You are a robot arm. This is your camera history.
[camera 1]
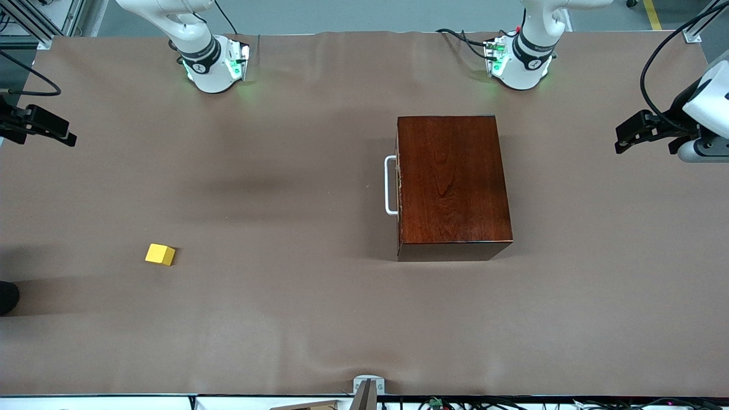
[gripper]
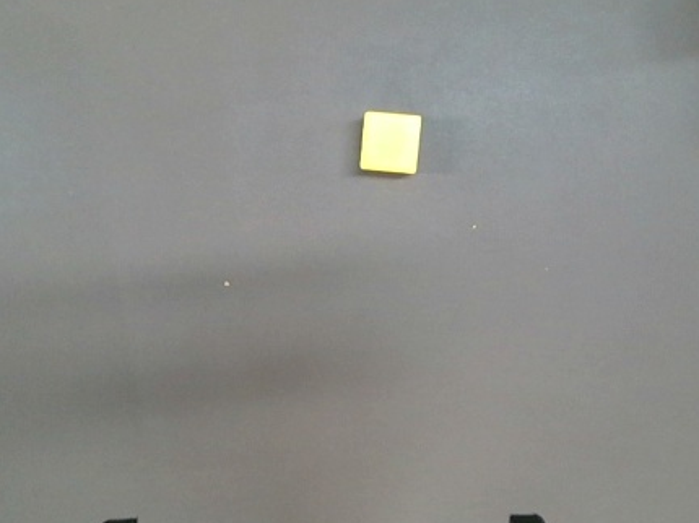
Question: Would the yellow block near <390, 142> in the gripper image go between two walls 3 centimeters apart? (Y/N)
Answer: N

